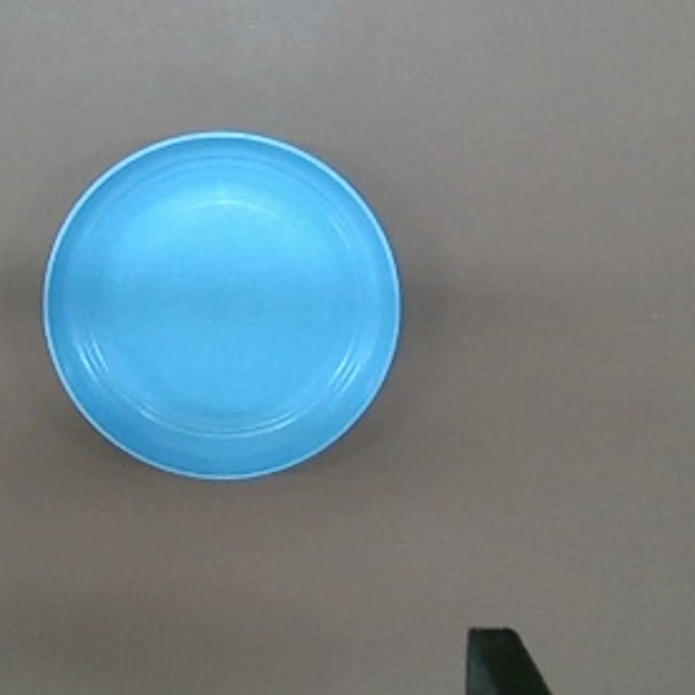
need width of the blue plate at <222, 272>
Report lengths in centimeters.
19.6 centimetres.
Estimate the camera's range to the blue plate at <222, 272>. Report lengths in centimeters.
55.7 centimetres.
